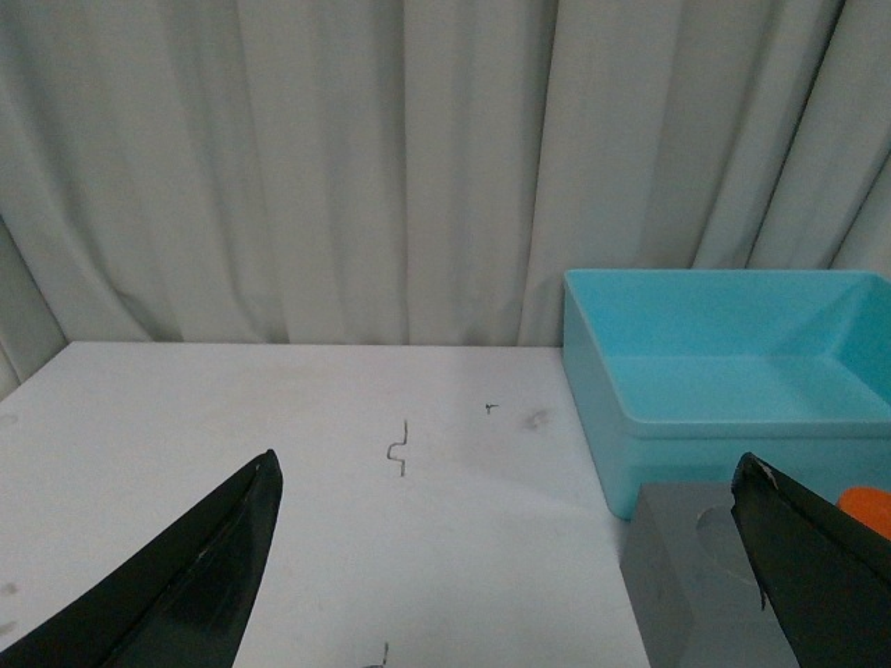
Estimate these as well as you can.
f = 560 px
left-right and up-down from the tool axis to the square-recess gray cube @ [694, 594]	right 11.5 centimetres, then down 17.6 centimetres
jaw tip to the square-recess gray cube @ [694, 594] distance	23.1 centimetres
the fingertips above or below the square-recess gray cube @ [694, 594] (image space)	above
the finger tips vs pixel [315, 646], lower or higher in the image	higher
